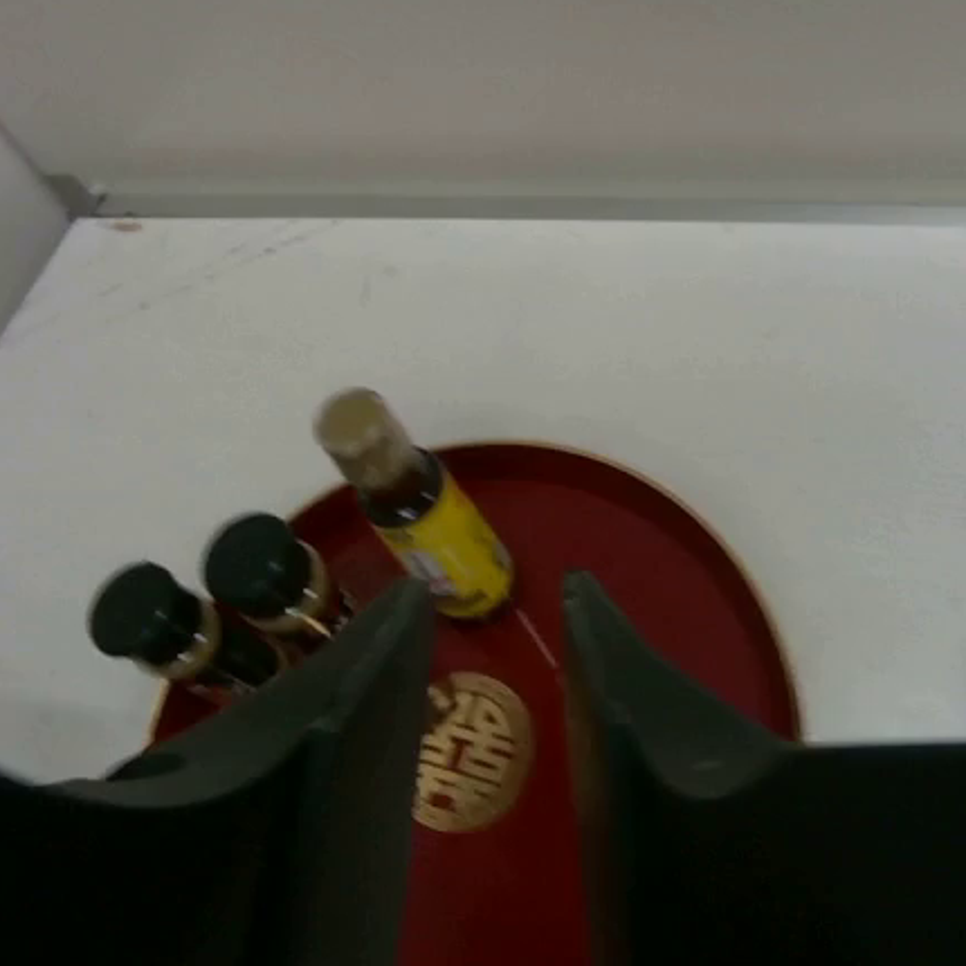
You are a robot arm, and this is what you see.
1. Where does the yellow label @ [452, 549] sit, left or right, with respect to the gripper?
left
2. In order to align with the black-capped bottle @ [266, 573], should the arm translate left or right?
left
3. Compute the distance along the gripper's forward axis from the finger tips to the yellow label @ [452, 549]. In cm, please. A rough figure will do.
13
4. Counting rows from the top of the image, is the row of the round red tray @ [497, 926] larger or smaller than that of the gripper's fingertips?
larger
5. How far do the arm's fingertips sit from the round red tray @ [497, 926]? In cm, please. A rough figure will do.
27
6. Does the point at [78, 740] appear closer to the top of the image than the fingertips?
no
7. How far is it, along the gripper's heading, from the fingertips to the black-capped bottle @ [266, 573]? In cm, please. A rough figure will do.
11
